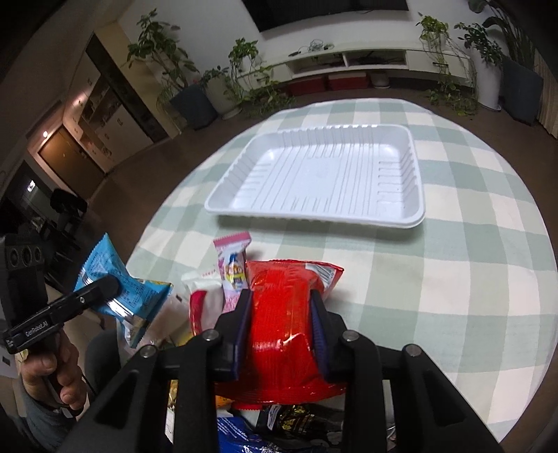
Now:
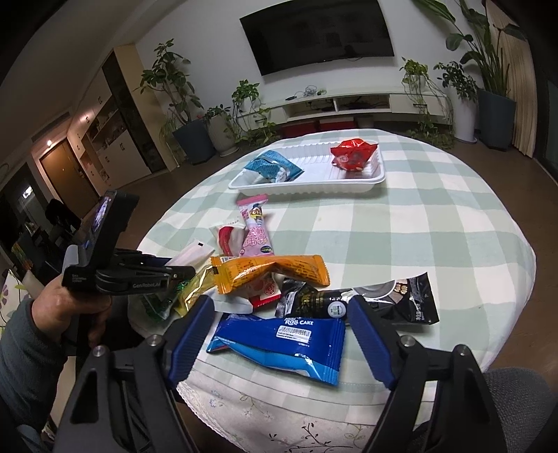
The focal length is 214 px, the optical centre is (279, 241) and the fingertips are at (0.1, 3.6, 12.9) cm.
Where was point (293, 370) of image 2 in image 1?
out of view
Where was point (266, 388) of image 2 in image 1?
out of view
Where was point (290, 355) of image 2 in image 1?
out of view
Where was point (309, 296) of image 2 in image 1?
[291, 421]
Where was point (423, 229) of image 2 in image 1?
[461, 310]
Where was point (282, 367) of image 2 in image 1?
out of view
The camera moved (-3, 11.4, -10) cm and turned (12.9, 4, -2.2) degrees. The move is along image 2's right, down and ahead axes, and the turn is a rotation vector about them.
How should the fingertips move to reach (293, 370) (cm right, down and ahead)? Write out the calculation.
Same point in image 1: out of view, so can't triangulate
Depth by eye ≈ 13.4 cm
Right of the camera ≈ 1.0 cm
Down from the camera ≈ 9.3 cm
Offset = (right, down, depth) - fingertips = (1.0, 9.3, 13.4) - (0.1, 3.6, 12.9) = (0.9, 5.7, 0.5) cm
If I closed now, would that point be between the fingertips? no
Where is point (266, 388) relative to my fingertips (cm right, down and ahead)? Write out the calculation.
Same point in image 1: out of view, so can't triangulate
Depth by eye ≈ 15.1 cm
Right of the camera ≈ -1.0 cm
Down from the camera ≈ 12.5 cm
Offset = (right, down, depth) - fingertips = (-1.0, 12.5, 15.1) - (0.1, 3.6, 12.9) = (-1.1, 8.9, 2.2) cm
If I closed now, would that point be between the fingertips? no
